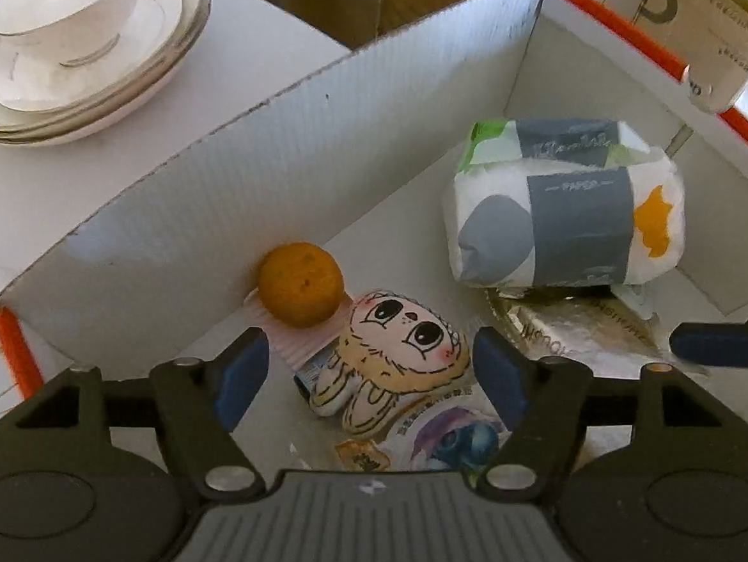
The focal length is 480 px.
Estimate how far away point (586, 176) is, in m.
0.18
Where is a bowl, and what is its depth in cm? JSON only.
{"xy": [33, 13], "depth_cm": 23.4}
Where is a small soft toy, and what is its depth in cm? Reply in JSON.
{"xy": [396, 351], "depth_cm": 16.5}
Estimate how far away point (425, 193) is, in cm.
26.3
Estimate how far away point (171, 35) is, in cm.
26.9
